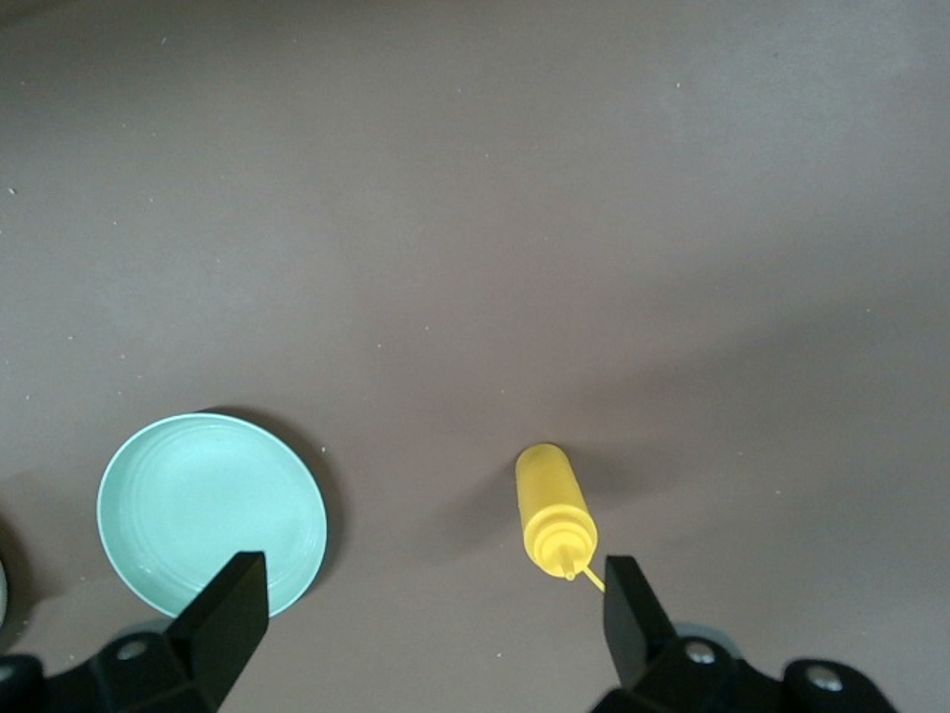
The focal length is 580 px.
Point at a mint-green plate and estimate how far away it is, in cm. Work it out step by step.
Pixel: (202, 489)
Opposite edges: (97, 514), (324, 514)
Size in pixels = 324 - 97 = 227 px
True size ~ 19.7 cm
Depth = focal length * true size / size in pixels = 580 * 19.7 / 227 = 50.3 cm
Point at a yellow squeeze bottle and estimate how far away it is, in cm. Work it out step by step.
Pixel: (558, 528)
Opposite edges: (523, 525), (589, 514)
Size in pixels = sqrt((589 - 523)**2 + (525 - 514)**2) = 67 px
True size ~ 4.3 cm
Depth = focal length * true size / size in pixels = 580 * 4.3 / 67 = 37.2 cm
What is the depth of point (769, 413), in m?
0.491
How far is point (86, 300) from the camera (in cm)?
48.6
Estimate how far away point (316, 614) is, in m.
0.535
